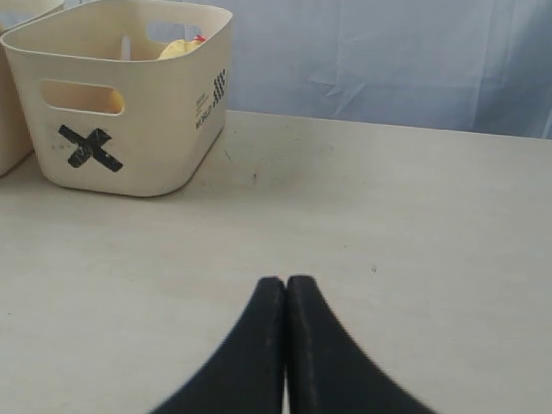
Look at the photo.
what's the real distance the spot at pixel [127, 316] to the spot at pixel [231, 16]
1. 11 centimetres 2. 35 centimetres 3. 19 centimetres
2
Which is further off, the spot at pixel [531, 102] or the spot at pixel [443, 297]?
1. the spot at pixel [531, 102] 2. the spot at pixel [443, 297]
1
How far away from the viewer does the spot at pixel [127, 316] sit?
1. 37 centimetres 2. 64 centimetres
1
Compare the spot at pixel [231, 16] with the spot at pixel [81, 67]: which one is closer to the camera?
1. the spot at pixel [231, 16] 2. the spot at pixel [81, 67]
2
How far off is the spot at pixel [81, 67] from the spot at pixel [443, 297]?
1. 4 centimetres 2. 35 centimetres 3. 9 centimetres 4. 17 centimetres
2
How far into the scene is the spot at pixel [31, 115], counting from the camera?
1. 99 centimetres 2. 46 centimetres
2
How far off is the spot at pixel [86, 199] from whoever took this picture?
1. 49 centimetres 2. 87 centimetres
1
